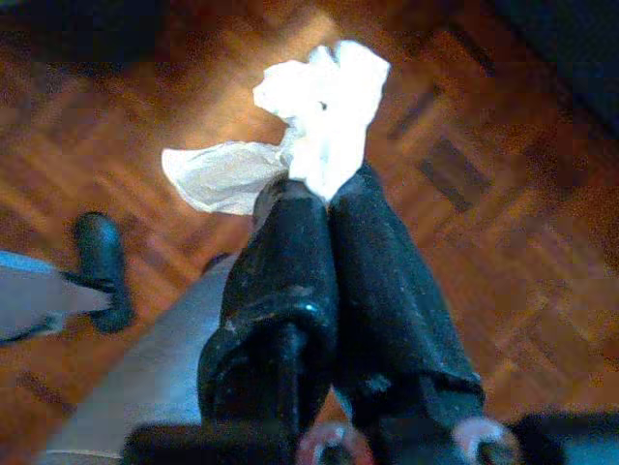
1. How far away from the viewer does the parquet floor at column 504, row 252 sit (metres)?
0.695 m or so.
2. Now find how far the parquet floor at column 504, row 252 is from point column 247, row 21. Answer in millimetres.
583 mm or so.
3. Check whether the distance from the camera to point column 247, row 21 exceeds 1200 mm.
No
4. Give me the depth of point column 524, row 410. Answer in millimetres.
Somewhere near 737 mm.
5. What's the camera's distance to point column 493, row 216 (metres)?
About 0.682 m from the camera.
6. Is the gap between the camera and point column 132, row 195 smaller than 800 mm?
Yes
